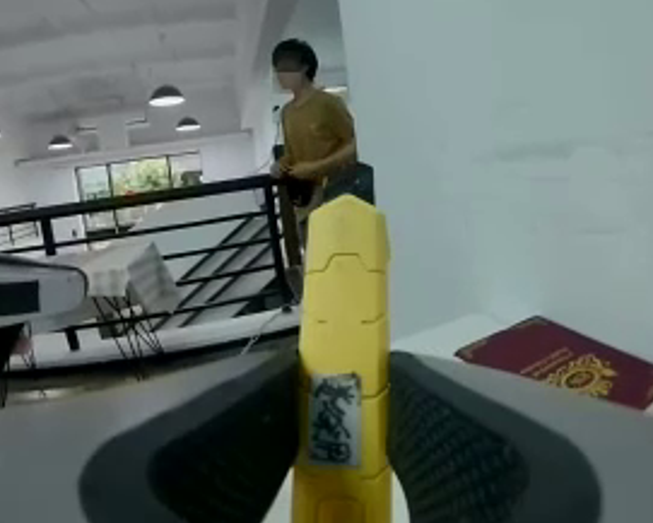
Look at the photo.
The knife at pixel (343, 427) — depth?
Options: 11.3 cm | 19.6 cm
11.3 cm
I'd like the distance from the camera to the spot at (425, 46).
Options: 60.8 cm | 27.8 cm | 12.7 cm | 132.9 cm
60.8 cm
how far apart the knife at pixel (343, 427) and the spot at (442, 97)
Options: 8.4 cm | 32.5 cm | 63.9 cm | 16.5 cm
63.9 cm
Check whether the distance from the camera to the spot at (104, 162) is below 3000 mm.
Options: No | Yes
No
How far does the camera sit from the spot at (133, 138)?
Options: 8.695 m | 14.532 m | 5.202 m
5.202 m
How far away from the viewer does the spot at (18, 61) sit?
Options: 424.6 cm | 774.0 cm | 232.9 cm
424.6 cm
